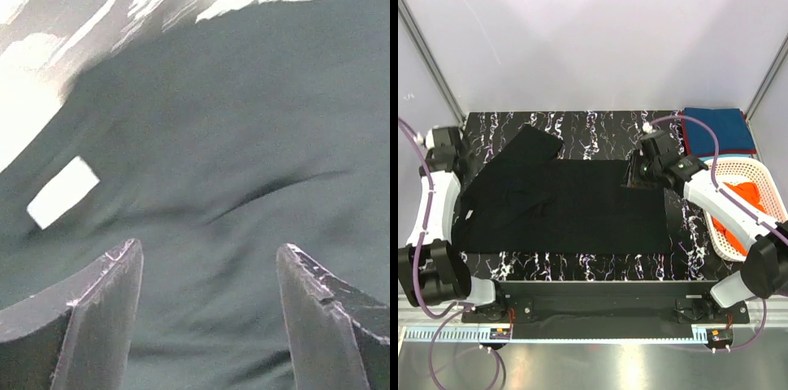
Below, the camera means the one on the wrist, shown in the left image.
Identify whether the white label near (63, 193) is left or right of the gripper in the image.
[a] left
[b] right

a

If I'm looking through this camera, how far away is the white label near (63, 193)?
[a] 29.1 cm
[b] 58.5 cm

a

